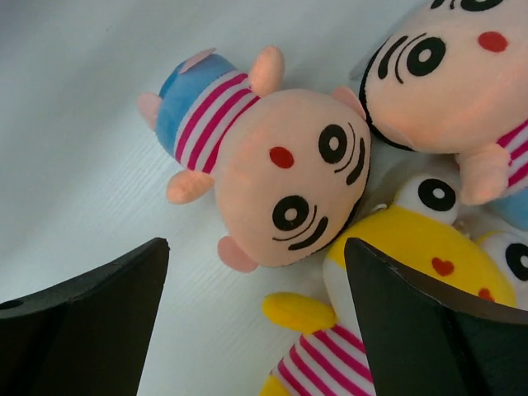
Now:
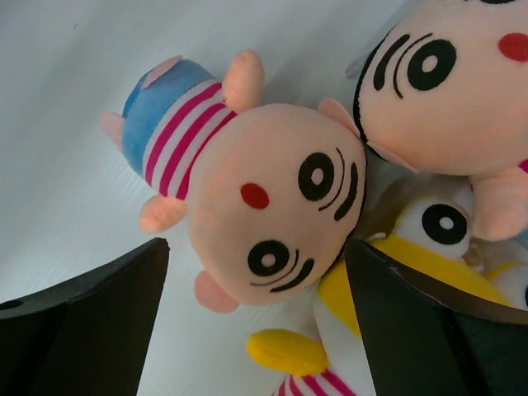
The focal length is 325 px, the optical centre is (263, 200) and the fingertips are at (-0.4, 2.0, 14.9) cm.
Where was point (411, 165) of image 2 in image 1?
[408, 140]
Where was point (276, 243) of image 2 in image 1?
[299, 198]
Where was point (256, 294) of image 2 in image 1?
[275, 254]
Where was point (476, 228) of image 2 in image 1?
[463, 195]
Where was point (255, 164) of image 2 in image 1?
[282, 131]
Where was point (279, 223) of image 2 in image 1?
[301, 180]
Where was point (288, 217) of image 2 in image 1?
[309, 176]
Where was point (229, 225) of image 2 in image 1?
[258, 183]
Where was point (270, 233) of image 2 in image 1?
[293, 189]
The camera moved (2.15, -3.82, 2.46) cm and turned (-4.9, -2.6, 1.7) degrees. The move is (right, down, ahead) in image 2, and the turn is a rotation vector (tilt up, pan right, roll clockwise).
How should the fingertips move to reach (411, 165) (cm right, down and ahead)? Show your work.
In image 1: (408, 140)
Lens distortion: small
With the camera's turn undone = (408, 140) rotated by (4.9, 2.6, -1.7) degrees = (427, 104)
Shift in y = 104 − 165 = -61 px
Pixels from centre = 104 − 200 = -96 px
Depth = (focal length × move down − pixels from centre × move ahead) / shift = (325 × (-3.82) − (-96) × 2.46) / (-61) = (-1241.5 − (-236.16)) / (-61) = -1005.34 / (-61) = 16.5 cm
Right of the camera = (x − centre x) × depth / focal length = (411 − 263) × 16.5 / 325 = 7.5 cm
Down from the camera = (y − centre y) × depth / focal length = (165 − 200) × 16.5 / 325 = -1.8 cm
Offset = (right, down, depth) − fingertips = (7.5, -1.8, 16.5) − (-0.4, 2.0, 14.9) = (7.9, -3.8, 1.6) cm
Between the fingers? no
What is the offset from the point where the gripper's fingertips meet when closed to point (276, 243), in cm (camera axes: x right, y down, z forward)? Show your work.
In image 1: (299, 198)
Lens distortion: small
With the camera's turn undone = (299, 198) rotated by (4.9, 2.6, -1.7) degrees = (314, 169)
Shift in y = 169 − 243 = -74 px
Pixels from centre = 169 − 200 = -31 px
Depth = (focal length × move down − pixels from centre × move ahead) / shift = (325 × (-3.82) − (-31) × 2.46) / (-74) = (-1241.5 − (-76.26)) / (-74) = -1165.24 / (-74) = 15.7 cm
Right of the camera = (x − centre x) × depth / focal length = (276 − 263) × 15.7 / 325 = 0.6 cm
Down from the camera = (y − centre y) × depth / focal length = (243 − 200) × 15.7 / 325 = 2.1 cm
Offset = (right, down, depth) − fingertips = (0.6, 2.1, 15.7) − (-0.4, 2.0, 14.9) = (1.0, 0.1, 0.8) cm
Between the fingers? yes
